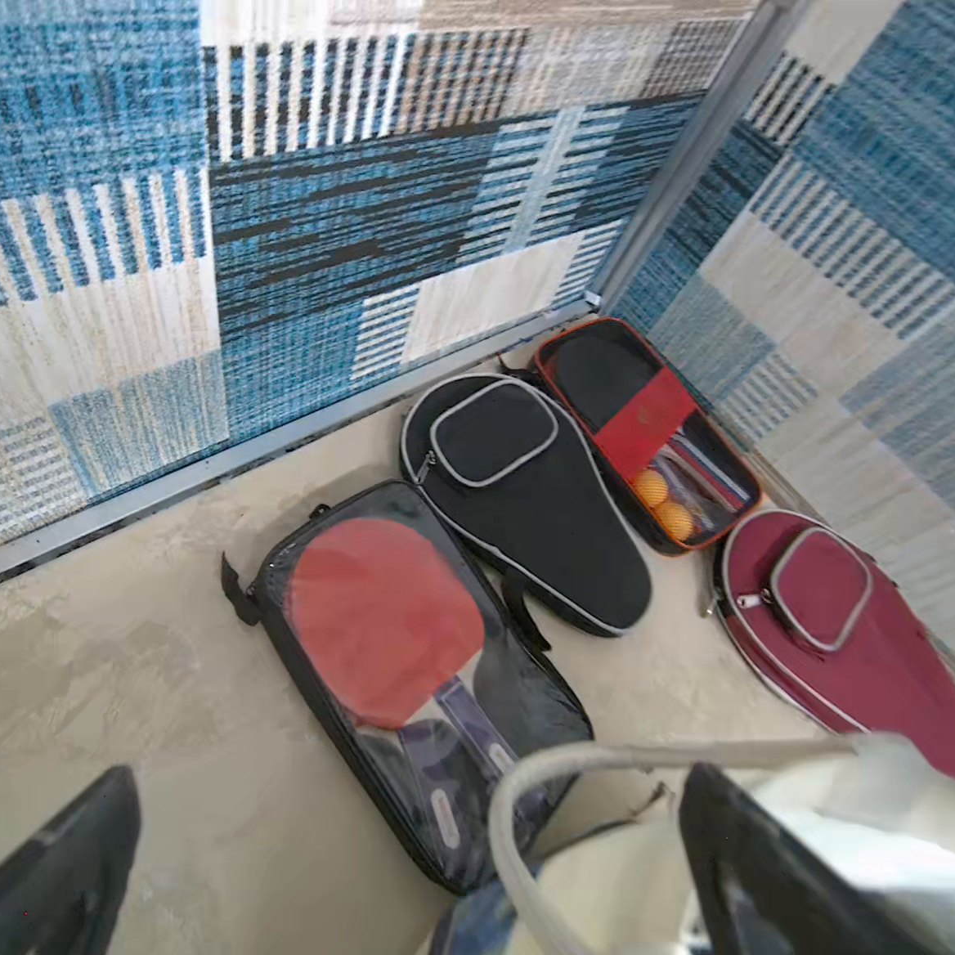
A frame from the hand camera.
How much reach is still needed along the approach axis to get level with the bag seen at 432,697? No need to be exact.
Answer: 24 centimeters
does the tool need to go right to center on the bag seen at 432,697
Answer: yes
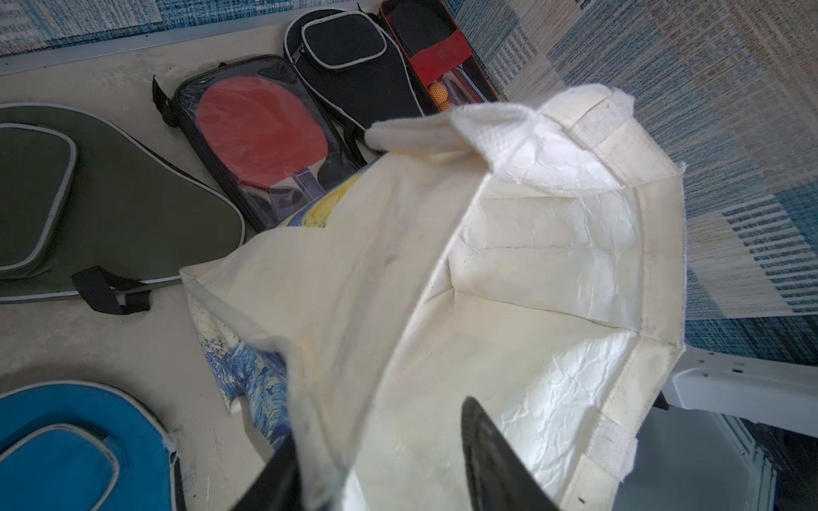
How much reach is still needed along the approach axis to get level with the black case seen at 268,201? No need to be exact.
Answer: 29 centimeters
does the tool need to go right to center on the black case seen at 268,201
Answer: no
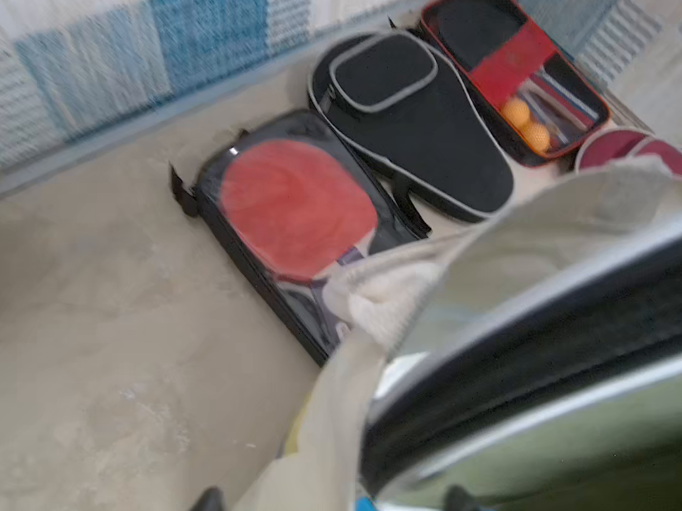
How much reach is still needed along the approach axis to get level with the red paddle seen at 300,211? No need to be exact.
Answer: 35 centimeters
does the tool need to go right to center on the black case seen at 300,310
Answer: no
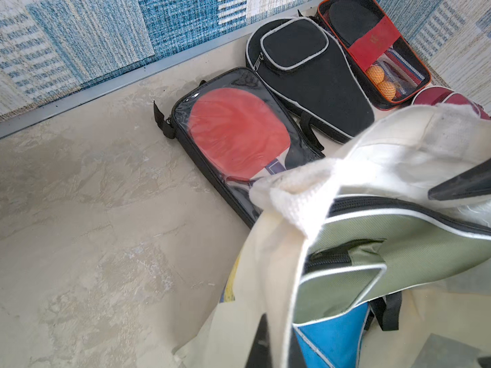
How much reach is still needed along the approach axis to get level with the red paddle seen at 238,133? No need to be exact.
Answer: 30 centimeters
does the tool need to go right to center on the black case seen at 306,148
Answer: yes
